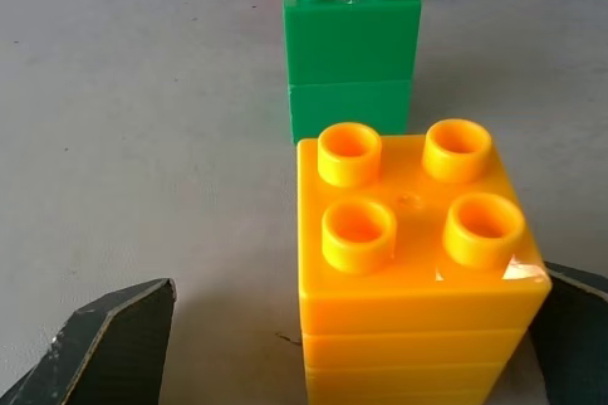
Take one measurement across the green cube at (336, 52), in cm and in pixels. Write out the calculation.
Actual size: about 2.9 cm
Edge pixels: (285, 52), (416, 52)
Size in pixels = 416 - 285 = 131 px
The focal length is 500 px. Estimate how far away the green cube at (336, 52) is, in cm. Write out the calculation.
Distance = focal length * actual size / size in pixels = 500 * 2.9 / 131 = 11.1 cm
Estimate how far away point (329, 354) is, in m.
0.073
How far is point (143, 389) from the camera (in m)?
0.077
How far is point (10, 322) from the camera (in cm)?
10.2
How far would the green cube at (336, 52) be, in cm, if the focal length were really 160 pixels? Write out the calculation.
Distance = focal length * actual size / size in pixels = 160 * 2.9 / 131 = 3.5 cm
